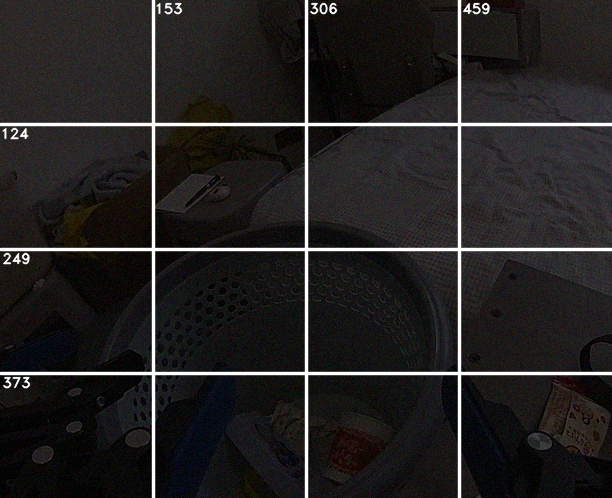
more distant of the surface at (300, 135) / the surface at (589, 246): surface at (300, 135)
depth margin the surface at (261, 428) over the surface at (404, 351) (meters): 0.085
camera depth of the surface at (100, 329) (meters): 0.774
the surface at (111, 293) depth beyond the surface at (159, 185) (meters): 0.155
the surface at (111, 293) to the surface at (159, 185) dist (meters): 0.457
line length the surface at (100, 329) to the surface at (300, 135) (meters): 1.317
